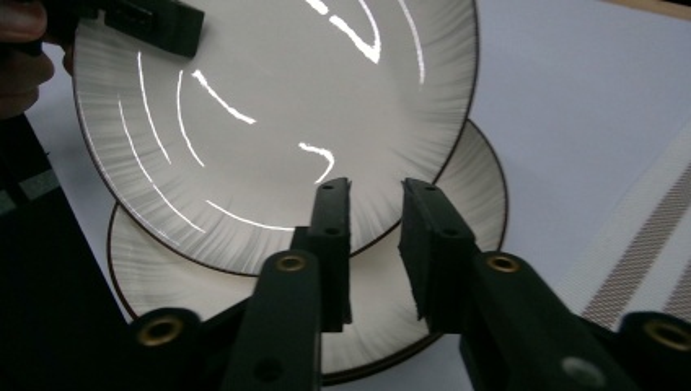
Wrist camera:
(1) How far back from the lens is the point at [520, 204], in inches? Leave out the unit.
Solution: 7.8
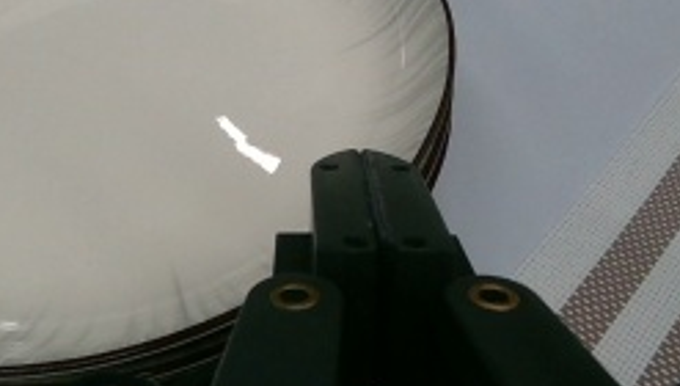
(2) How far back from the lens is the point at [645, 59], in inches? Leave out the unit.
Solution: 8.5
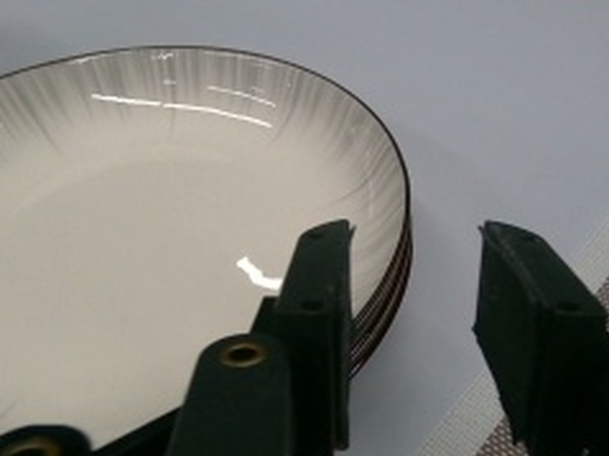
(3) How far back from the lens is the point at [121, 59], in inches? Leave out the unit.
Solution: 9.4
